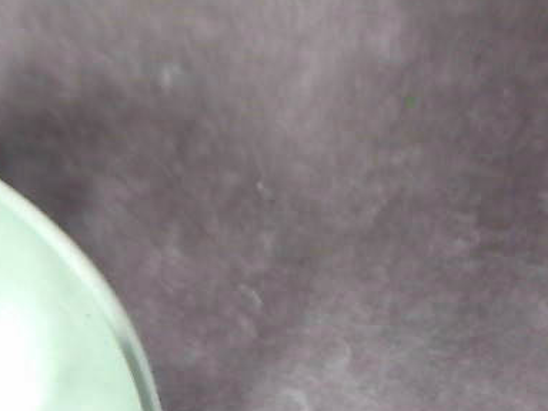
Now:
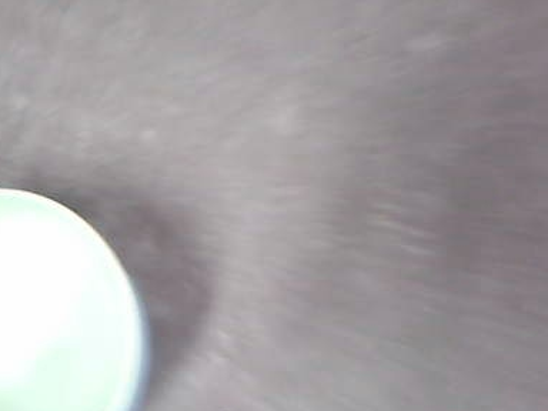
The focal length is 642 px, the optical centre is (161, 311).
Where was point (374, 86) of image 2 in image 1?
out of view
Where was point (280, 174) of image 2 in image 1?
[383, 132]
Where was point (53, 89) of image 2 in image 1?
[15, 7]
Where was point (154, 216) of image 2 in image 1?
[179, 208]
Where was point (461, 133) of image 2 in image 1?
out of view
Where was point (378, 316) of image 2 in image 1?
out of view
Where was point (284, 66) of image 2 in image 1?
out of view
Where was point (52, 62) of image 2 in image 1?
out of view
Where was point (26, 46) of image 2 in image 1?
out of view
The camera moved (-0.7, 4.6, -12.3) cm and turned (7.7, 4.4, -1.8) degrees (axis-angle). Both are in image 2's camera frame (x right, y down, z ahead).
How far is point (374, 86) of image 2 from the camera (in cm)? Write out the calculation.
Same point in image 1: out of view, so can't triangulate
Depth ≈ 34.9 cm
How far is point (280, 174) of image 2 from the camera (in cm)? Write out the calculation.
Same point in image 1: (383, 132)
Lens distortion: small
With the camera's turn undone = (383, 132) rotated by (-7.7, -4.4, 1.8) degrees = (328, 231)
Parallax in y = 231 - 174 = 57 px
Pixels from centre = 231 - 311 = -80 px
Depth = (focal length · move down - pixels from centre · move ahead) / parallax = (642 · 4.6 - (-80) · (-12.3)) / 57 = (2953.2 - 984) / 57 = 1969.2 / 57 = 34.5 cm
